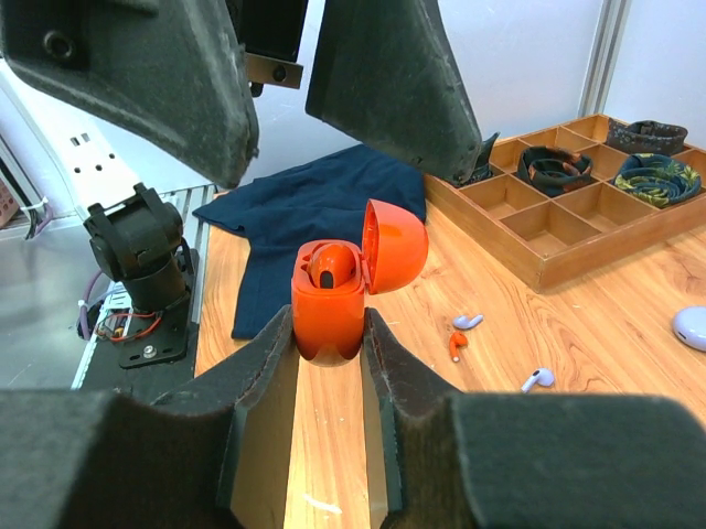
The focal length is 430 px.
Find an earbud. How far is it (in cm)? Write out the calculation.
Location: (543, 377)
Edge pixels: (526, 382), (553, 374)
Span in pixels = √((553 - 526)² + (382 - 374)²) = 28 px
Real span ≈ 2.6 cm
Distance from the camera = focal length × real span / span in pixels = 430 × 2.6 / 28 = 39.9 cm
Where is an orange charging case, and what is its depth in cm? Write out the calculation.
Location: (334, 272)
Edge pixels: (297, 341), (400, 207)
Span in pixels = √((400 - 297)² + (341 - 207)²) = 169 px
Real span ≈ 4.6 cm
Distance from the camera = focal length × real span / span in pixels = 430 × 4.6 / 169 = 11.7 cm
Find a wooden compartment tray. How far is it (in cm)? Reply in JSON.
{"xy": [549, 241], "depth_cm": 54.0}
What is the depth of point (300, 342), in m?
0.12
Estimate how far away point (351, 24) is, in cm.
13.1
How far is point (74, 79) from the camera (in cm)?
9.8
